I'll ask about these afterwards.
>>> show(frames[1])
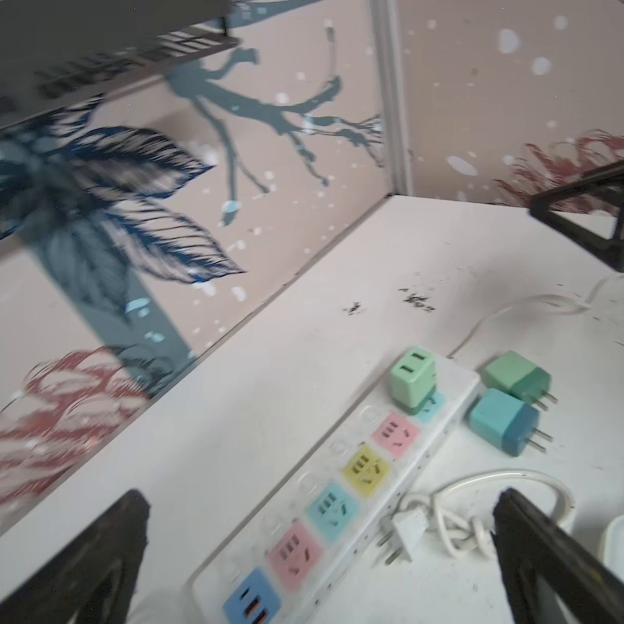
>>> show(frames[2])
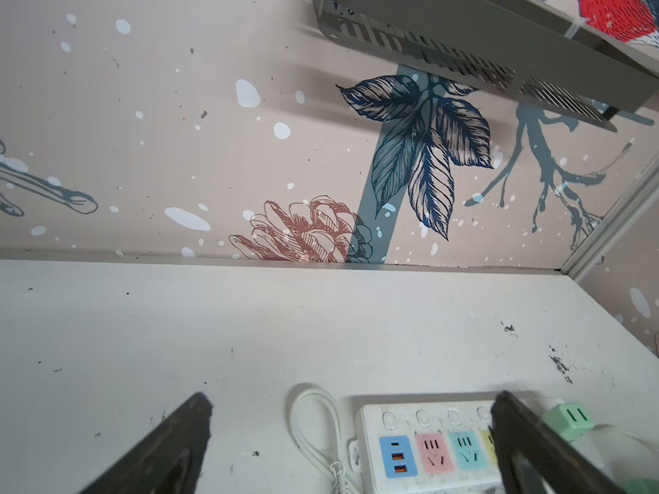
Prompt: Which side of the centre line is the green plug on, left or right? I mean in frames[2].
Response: right

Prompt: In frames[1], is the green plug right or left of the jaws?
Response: right

